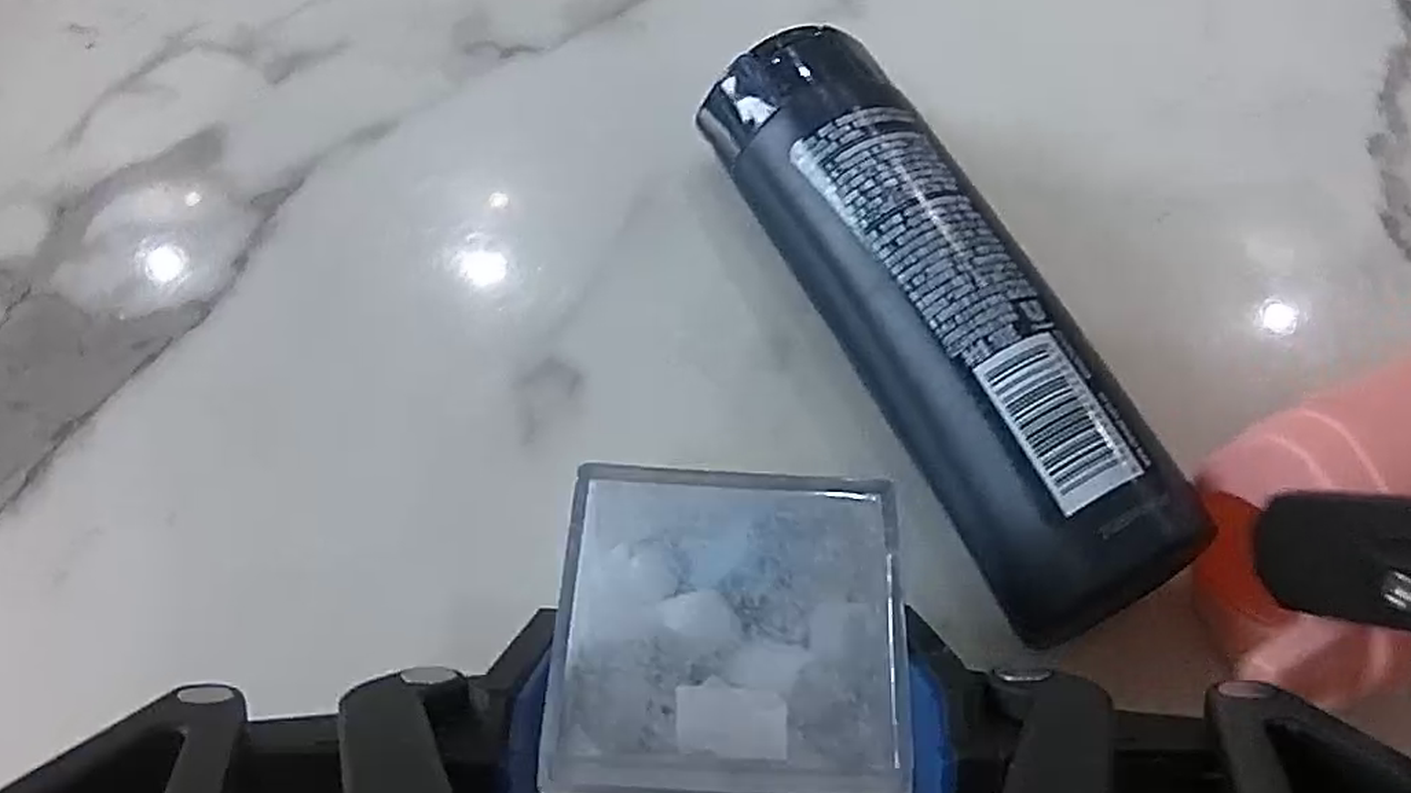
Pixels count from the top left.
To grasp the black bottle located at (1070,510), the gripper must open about 37 mm.
